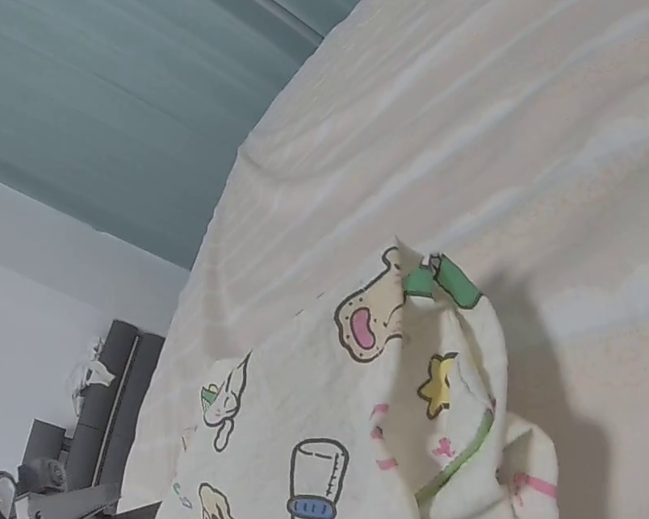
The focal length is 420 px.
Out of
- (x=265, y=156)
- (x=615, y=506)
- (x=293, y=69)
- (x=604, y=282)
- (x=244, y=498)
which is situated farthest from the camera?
(x=293, y=69)

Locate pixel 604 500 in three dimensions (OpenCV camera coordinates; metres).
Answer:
(0.073, 0.062, 0.082)

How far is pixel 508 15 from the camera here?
28.3cm

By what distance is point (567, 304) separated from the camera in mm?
124

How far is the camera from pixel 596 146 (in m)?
0.149

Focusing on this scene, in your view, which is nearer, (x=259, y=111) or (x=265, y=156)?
(x=265, y=156)

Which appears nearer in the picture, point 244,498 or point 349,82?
point 244,498

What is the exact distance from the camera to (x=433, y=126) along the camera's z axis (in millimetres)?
285

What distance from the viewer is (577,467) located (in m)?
0.093

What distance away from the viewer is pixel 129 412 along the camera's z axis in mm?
2037

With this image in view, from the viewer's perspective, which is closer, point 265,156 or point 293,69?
point 265,156

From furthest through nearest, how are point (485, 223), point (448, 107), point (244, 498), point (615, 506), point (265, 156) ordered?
point (265, 156) → point (448, 107) → point (485, 223) → point (244, 498) → point (615, 506)

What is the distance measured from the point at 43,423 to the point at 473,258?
232.5 cm

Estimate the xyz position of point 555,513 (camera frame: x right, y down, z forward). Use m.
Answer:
(0.054, 0.059, 0.076)

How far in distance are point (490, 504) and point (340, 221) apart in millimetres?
273

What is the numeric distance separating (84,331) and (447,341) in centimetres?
248.7

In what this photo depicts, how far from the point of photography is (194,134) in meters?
1.840

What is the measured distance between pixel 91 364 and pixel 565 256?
2.408 m

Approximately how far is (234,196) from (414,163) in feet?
2.402

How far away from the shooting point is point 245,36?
1.475 meters

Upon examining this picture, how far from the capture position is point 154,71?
1.615 meters

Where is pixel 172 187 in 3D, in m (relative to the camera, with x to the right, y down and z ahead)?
(-0.753, -0.366, 2.099)

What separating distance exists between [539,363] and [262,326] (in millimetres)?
289
